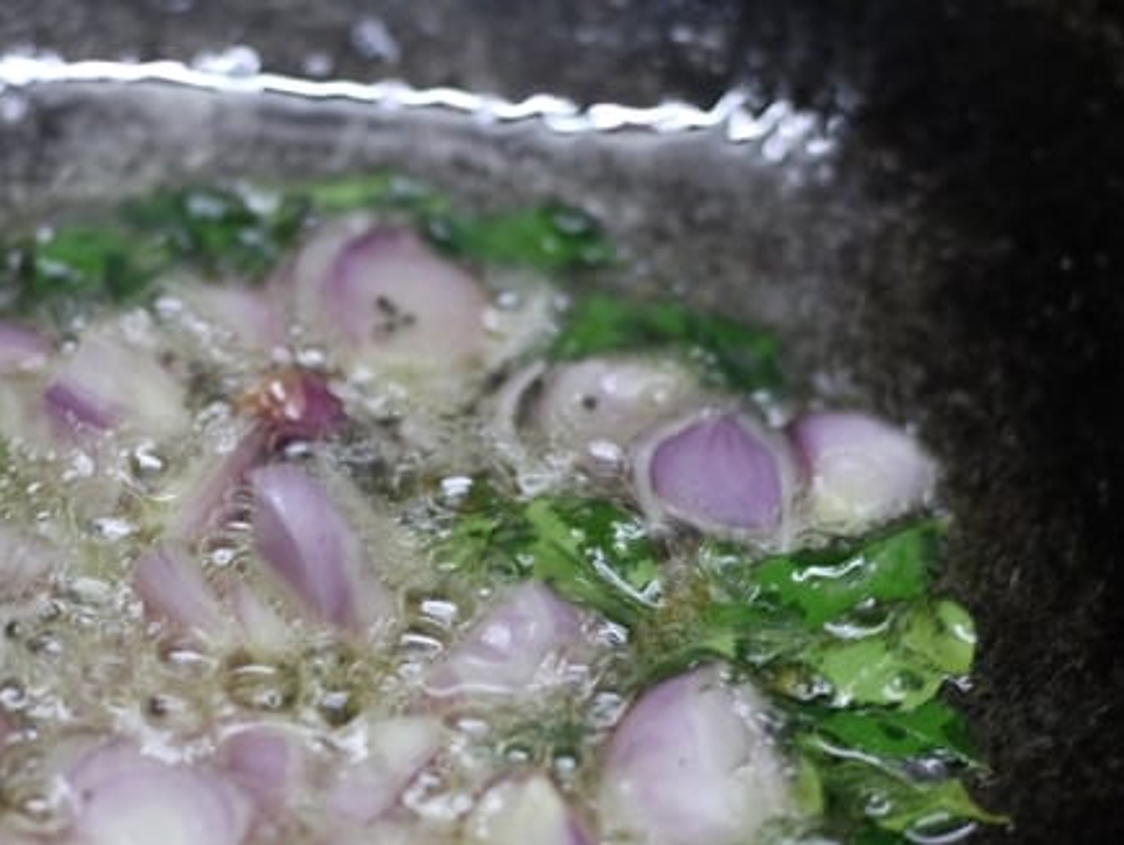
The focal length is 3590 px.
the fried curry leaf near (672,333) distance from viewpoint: 50.5 centimetres
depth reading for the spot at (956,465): 48.5 centimetres
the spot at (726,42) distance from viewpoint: 53.7 centimetres
